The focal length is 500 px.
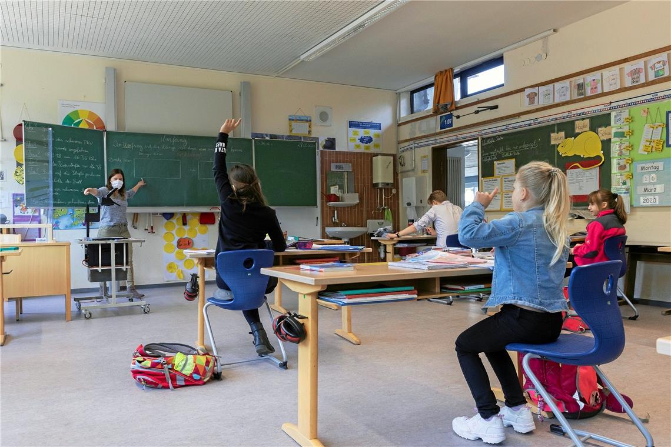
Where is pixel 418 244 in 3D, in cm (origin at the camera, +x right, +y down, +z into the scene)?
(100, 25, 607)

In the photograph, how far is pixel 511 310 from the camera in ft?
6.36

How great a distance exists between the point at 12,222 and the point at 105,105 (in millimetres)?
1851

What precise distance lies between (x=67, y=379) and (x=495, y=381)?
2.46m

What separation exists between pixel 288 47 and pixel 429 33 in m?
1.78

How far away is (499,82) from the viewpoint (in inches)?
268

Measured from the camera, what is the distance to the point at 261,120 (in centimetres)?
759

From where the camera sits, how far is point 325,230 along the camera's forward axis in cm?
799

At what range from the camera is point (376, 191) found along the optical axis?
8469 millimetres

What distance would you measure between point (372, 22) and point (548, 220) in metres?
4.26

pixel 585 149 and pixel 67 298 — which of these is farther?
pixel 585 149

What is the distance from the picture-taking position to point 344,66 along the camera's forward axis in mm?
7359

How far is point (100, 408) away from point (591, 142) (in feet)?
17.9

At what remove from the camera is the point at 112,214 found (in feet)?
18.0

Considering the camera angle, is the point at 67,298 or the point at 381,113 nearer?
the point at 67,298

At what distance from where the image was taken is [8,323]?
456cm

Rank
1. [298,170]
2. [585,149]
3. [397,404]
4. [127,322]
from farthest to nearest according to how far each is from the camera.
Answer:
[298,170], [585,149], [127,322], [397,404]

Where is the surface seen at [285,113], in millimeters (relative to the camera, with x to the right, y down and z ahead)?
(-766, -1691, 7777)

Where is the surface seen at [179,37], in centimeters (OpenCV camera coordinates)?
(-187, -222, 604)

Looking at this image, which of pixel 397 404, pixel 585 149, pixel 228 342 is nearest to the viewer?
pixel 397 404

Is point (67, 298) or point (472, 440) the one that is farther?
point (67, 298)

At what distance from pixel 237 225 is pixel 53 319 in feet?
8.92

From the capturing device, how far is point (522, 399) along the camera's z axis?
216cm
